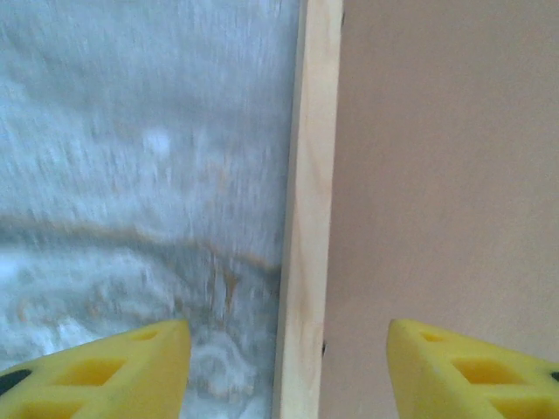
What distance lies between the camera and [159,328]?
3.24 inches

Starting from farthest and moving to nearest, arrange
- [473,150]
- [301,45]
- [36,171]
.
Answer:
1. [473,150]
2. [301,45]
3. [36,171]

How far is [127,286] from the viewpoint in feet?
0.428

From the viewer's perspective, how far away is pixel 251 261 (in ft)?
0.464

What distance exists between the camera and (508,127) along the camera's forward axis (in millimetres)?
173

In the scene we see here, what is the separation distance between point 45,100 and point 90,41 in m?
0.029

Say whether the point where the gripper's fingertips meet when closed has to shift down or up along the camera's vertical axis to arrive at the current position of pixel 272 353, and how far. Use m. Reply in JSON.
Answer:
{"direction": "down", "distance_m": 0.024}

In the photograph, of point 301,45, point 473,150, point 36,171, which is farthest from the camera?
point 473,150

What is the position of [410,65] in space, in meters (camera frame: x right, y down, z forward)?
(0.060, -0.069, 0.163)

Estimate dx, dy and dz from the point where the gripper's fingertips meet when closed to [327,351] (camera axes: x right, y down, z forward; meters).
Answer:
(0.018, 0.025, 0.053)

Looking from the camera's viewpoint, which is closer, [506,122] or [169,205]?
[169,205]

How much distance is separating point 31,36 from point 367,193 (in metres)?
0.147

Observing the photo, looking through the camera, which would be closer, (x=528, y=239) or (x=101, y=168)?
(x=101, y=168)

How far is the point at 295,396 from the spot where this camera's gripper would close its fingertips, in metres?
0.050

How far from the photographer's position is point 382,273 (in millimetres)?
153

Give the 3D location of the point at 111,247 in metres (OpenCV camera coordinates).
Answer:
(-0.066, 0.014, 0.130)

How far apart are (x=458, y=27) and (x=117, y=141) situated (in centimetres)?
17.0

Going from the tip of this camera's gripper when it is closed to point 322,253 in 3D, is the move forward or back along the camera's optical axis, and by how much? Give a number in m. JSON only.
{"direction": "forward", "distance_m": 0.044}

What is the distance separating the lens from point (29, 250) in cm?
12.4

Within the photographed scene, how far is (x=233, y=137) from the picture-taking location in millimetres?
143

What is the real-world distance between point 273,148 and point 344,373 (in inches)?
3.98

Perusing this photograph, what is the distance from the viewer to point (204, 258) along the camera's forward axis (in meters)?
0.137

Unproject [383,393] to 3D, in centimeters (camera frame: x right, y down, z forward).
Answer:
(4.4, 8.1, 15.0)

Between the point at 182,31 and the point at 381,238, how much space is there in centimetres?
12.3

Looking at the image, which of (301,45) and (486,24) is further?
(486,24)

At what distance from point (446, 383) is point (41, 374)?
0.073 m

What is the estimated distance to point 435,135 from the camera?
16.3 cm
